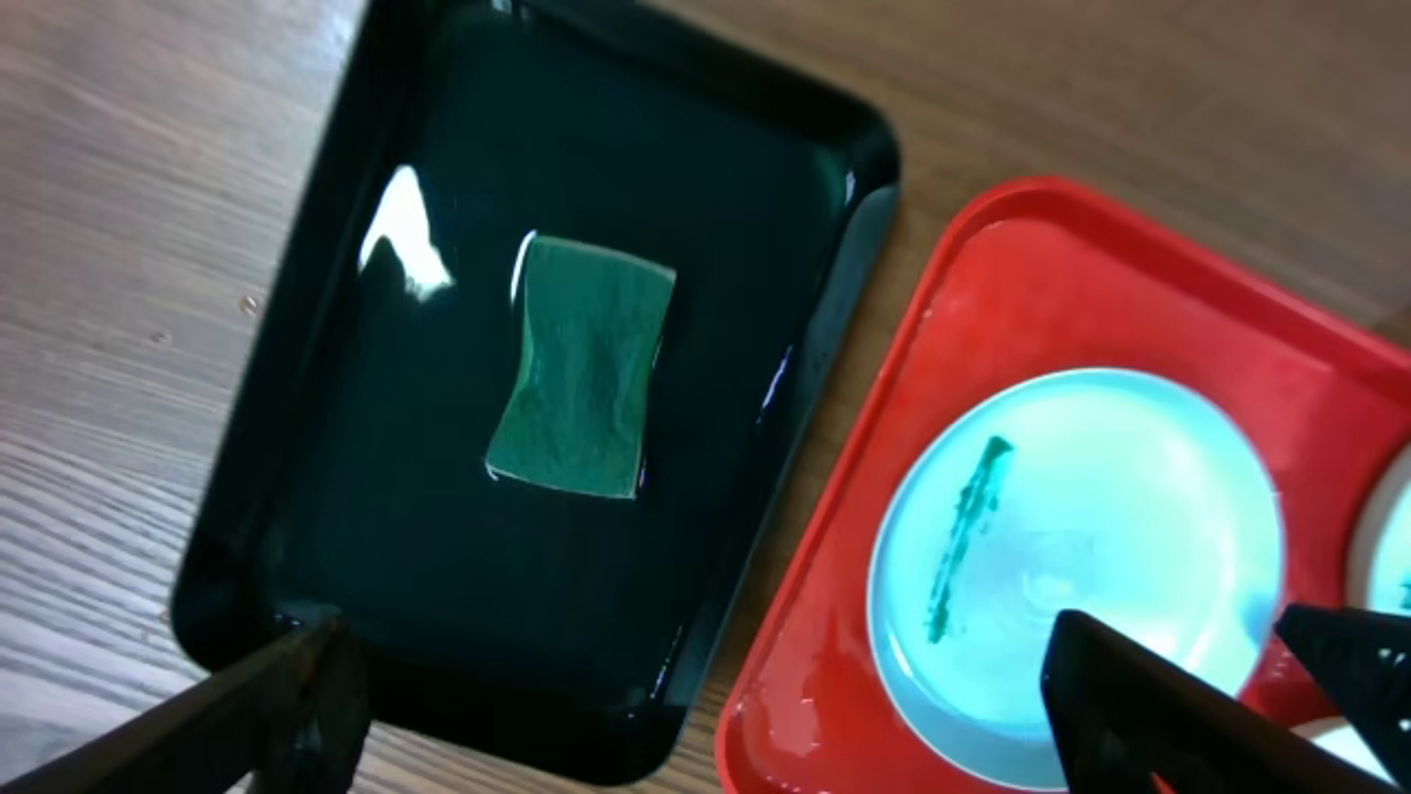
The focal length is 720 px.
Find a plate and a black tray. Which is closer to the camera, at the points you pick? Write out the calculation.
Plate: pixel (1085, 503), depth ≈ 31.3 cm
Black tray: pixel (589, 129), depth ≈ 27.4 cm
Comparison: 27.4 < 31.3
Answer: black tray
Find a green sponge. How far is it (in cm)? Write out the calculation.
Location: (565, 444)
Opposite edges: (556, 489), (600, 248)
Apparent size = √((600 − 556)² + (489 − 248)²) = 245 px
Real size ≈ 8.8 cm
Depth = focal length × real size / apparent size = 720 × 8.8 / 245 = 25.9 cm
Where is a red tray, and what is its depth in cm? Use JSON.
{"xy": [1065, 287], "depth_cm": 30.2}
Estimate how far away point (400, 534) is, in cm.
28.4
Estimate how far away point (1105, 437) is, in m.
0.31
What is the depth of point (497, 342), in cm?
28.0
